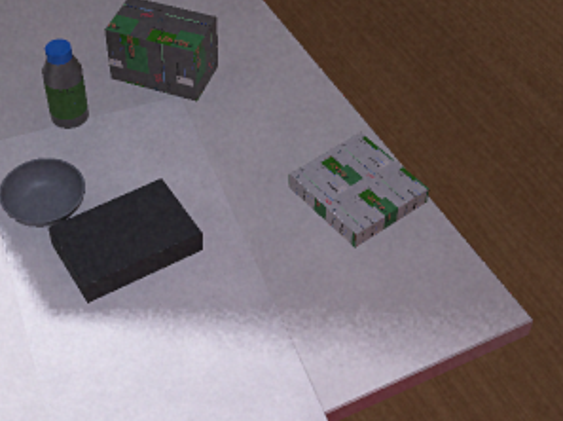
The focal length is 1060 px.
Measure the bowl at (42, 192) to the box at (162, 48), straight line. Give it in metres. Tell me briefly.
0.22 meters or so.
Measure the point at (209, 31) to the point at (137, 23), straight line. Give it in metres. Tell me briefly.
0.09 meters or so.
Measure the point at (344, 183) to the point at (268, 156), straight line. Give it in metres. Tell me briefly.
0.11 meters or so.
